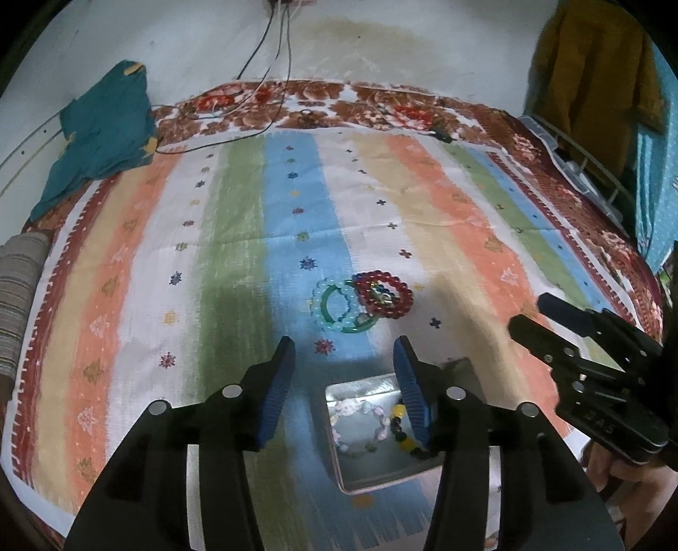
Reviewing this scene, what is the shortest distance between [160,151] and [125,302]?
0.500 metres

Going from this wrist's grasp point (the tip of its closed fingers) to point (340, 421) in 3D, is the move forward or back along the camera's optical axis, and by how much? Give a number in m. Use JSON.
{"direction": "forward", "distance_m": 0.099}

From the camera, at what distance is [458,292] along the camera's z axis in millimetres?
347

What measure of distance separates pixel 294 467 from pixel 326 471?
3.0cm

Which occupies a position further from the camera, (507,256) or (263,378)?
(507,256)

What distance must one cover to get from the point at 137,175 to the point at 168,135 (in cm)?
22.1

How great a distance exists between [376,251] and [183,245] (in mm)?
290

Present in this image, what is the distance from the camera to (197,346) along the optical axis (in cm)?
25.4

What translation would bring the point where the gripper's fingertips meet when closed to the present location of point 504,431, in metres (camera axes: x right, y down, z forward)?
(0.046, 0.008, -0.077)

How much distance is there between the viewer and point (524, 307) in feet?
1.139

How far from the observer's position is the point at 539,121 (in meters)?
0.823

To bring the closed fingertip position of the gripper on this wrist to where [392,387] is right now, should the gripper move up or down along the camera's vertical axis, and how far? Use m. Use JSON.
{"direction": "down", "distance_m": 0.073}

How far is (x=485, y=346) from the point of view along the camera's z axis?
0.973 feet

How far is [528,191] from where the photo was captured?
630mm

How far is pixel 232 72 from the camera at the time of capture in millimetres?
642

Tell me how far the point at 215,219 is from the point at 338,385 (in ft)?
1.079

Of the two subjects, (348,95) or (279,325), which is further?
(348,95)

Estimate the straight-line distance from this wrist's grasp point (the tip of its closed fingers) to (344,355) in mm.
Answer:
155

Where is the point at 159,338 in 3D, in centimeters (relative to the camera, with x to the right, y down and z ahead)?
(-21.9, 7.0, 25.0)

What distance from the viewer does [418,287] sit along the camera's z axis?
0.344 meters

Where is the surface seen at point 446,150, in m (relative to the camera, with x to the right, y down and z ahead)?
(0.305, -0.382, 0.658)

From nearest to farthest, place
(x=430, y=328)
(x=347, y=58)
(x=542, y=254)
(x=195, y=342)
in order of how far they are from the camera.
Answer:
(x=195, y=342) < (x=430, y=328) < (x=542, y=254) < (x=347, y=58)

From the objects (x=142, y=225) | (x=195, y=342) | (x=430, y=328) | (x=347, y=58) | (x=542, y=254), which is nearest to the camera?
(x=195, y=342)

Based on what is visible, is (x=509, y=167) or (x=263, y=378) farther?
(x=509, y=167)

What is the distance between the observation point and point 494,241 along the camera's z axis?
0.426m

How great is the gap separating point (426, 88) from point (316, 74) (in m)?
0.454

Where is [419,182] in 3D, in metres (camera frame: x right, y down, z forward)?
(0.162, -0.207, 0.511)
